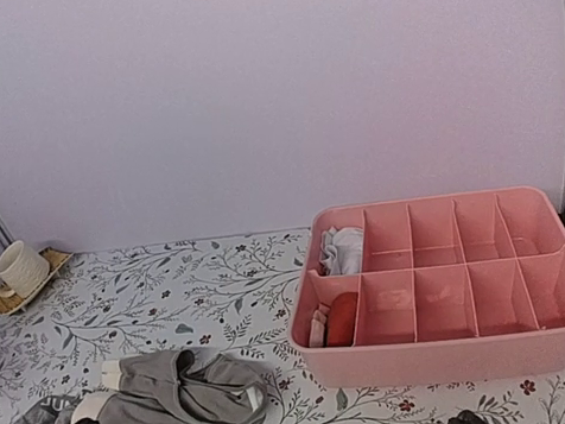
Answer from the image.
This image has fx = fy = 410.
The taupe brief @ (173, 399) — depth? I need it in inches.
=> Close to 15.6 inches.
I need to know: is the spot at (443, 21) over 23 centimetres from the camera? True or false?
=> True.
